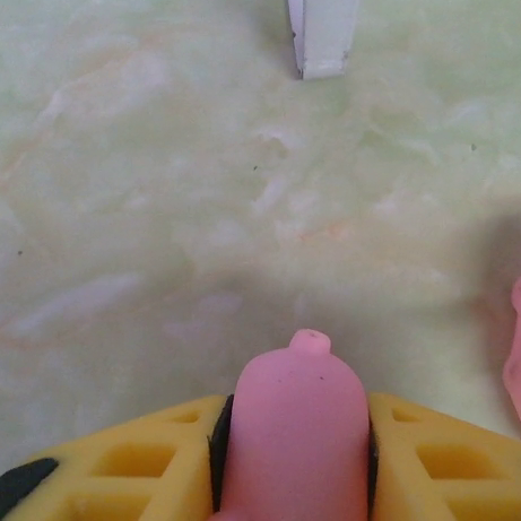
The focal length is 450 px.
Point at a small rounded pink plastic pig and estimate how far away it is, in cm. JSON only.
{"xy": [297, 456], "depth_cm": 7.3}
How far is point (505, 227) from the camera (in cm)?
11.1
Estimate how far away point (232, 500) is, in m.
0.075
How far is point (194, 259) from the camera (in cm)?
10.8
